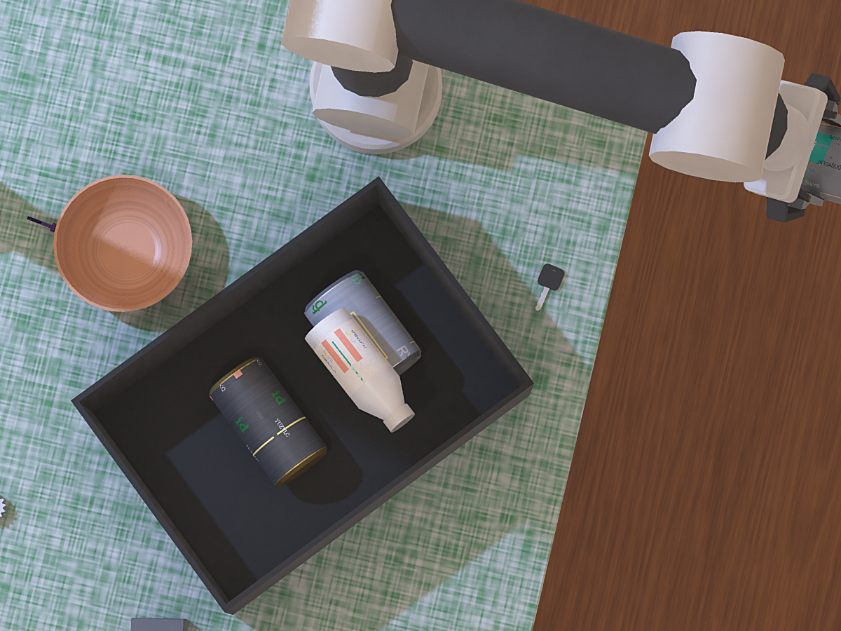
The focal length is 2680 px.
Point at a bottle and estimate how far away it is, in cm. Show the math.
Location: (360, 368)
Endpoints: (322, 319), (403, 424)
Apparent span = sqrt((403 - 322)**2 + (424 - 319)**2) = 133 px
Real span ~ 13.2 cm
Distance from the camera = focal length * real span / apparent span = 2680 * 13.2 / 133 = 266.0 cm
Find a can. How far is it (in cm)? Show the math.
Location: (268, 421)
Endpoints: (231, 370), (304, 470)
Apparent span = sqrt((304 - 231)**2 + (470 - 370)**2) = 124 px
Real span ~ 12.6 cm
Distance from the camera = focal length * real span / apparent span = 2680 * 12.6 / 124 = 272.3 cm
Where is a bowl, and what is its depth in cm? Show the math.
Location: (122, 243)
Endpoints: (74, 292), (171, 194)
Apparent span = sqrt((171 - 74)**2 + (292 - 194)**2) = 138 px
Real span ~ 14.2 cm
Distance from the camera = focal length * real span / apparent span = 2680 * 14.2 / 138 = 275.8 cm
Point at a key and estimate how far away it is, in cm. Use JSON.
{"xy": [549, 281], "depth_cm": 279.7}
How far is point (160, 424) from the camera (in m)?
2.778
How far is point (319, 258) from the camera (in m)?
2.801
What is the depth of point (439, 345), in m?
2.789
